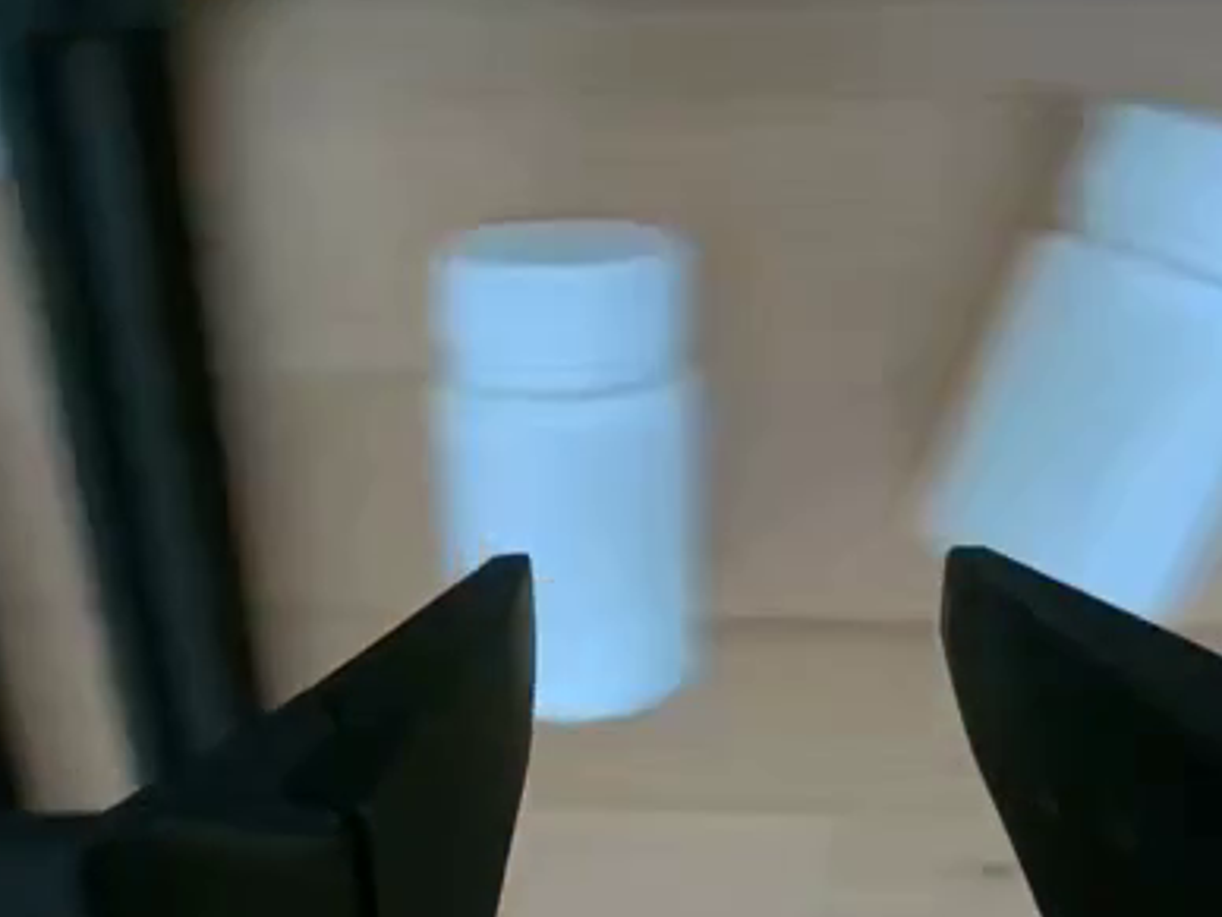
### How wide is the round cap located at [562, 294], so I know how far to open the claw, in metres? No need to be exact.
0.03

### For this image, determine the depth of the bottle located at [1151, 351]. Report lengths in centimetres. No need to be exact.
14

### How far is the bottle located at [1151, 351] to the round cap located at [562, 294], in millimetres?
81

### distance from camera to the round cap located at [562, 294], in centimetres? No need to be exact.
15

